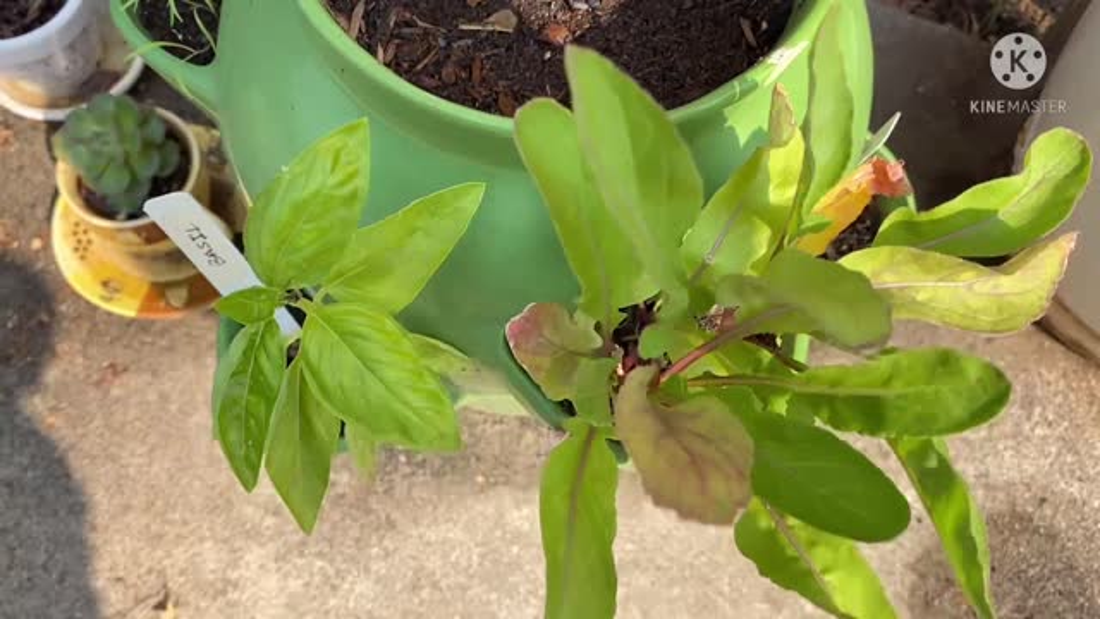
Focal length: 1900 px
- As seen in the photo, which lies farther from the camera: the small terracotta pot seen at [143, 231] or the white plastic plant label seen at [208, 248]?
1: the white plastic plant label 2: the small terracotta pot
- 2
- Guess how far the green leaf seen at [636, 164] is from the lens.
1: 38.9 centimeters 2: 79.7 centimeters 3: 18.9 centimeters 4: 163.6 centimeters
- 2
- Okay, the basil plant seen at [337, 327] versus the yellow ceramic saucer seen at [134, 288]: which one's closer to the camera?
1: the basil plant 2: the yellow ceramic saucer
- 1
